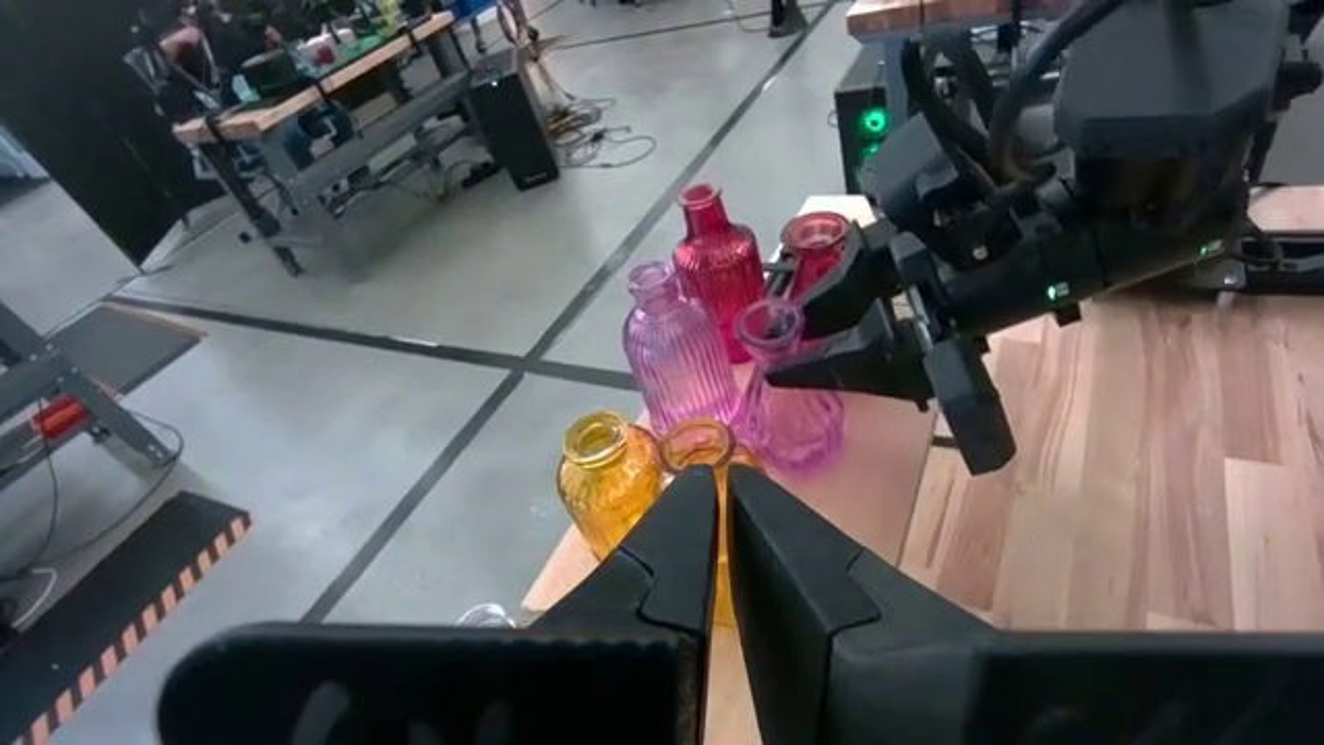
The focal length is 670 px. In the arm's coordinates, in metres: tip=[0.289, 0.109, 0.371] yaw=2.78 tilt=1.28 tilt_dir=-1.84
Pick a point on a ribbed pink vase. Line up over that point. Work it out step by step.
Ribbed pink vase: pixel (673, 342)
Where the gripper would land: below the image
Error right in the image ≈ -0.046 m
Error up in the image ≈ 0.248 m
Image right, in the arm's axes = (cos(yaw), sin(yaw)) = (cos(2.78), sin(2.78)) = (-0.935, 0.354)
Image up, in the arm's axes = (-sin(yaw), cos(yaw)) = (-0.354, -0.935)
Move = error right * image right + error up * image up = -0.046 * (-0.935, 0.354) + 0.248 * (-0.354, -0.935) = (-0.045, -0.248) m
New position = tip + move = (0.289, 0.109) + (-0.045, -0.248) = (0.244, -0.139) m
Distance to move = sqrt((-0.045)^2 + (-0.248)^2) = 0.252 m
Lined up before moving (within 0.02 m)? 0.252 >= 0.02, so no
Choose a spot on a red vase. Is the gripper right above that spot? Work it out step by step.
Red vase: pixel (718, 261)
Where the gripper would land: below the image
Error right in the image ≈ -0.013 m
Error up in the image ≈ 0.332 m
Image right, in the arm's axes = (cos(yaw), sin(yaw)) = (cos(2.78), sin(2.78)) = (-0.935, 0.354)
Image up, in the arm's axes = (-sin(yaw), cos(yaw)) = (-0.354, -0.935)
Move = error right * image right + error up * image up = -0.013 * (-0.935, 0.354) + 0.332 * (-0.354, -0.935) = (-0.105, -0.315) m
New position = tip + move = (0.289, 0.109) + (-0.105, -0.315) = (0.184, -0.206) m
Distance to move = sqrt((-0.105)^2 + (-0.315)^2) = 0.332 m
Lined up (within 0.02 m)? 0.332 >= 0.02, so no
